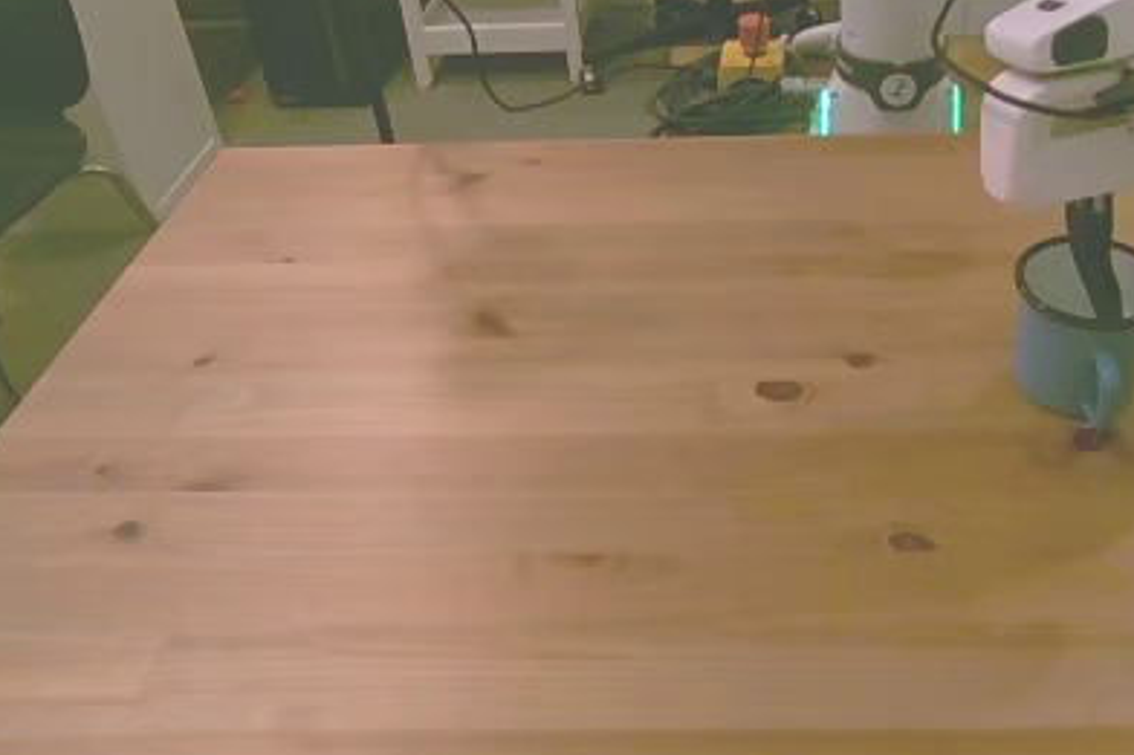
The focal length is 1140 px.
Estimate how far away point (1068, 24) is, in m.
0.598
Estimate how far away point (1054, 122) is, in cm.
63.0
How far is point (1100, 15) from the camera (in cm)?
59.8
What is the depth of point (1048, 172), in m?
0.634
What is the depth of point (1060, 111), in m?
0.628
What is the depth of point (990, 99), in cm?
63.8
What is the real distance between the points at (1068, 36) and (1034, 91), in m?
0.034
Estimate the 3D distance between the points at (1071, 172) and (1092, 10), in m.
0.091
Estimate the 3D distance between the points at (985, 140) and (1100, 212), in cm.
8.0
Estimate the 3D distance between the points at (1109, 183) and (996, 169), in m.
0.067
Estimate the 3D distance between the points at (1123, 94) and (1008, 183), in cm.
8.2
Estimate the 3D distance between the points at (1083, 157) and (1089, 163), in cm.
0.5
